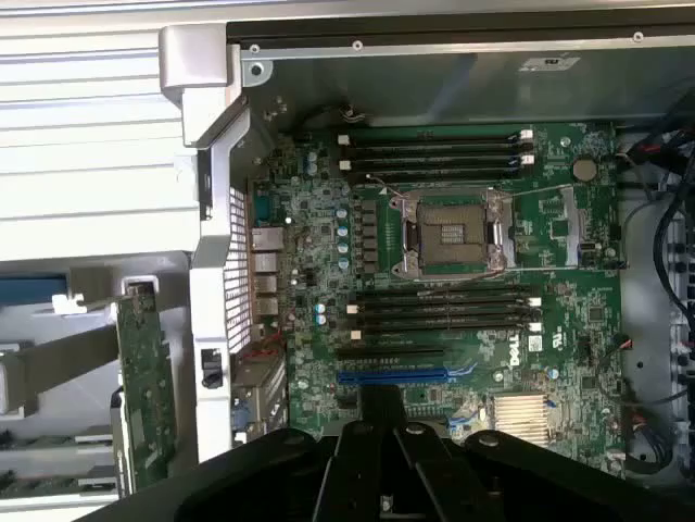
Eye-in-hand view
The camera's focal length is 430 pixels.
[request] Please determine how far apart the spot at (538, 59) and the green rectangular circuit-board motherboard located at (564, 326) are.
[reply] 0.219 meters
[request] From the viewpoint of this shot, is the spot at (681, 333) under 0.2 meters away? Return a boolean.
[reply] false
